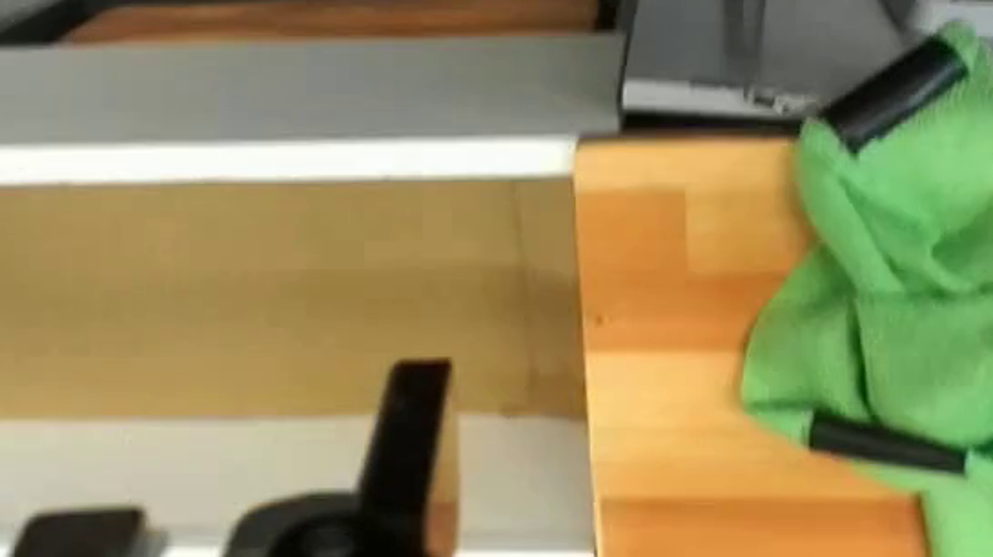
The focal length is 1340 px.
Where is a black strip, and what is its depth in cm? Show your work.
Pixel: (868, 443)
Edge pixels: (809, 429), (965, 465)
Apparent span = √((965 - 809)² + (465 - 429)²) = 160 px
Actual span ≈ 5.1 cm
Distance from the camera = focal length · actual span / apparent span = 1340 · 5.1 / 160 = 42.7 cm
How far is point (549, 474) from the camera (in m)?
0.565
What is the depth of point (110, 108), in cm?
50.9
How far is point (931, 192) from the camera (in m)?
0.423
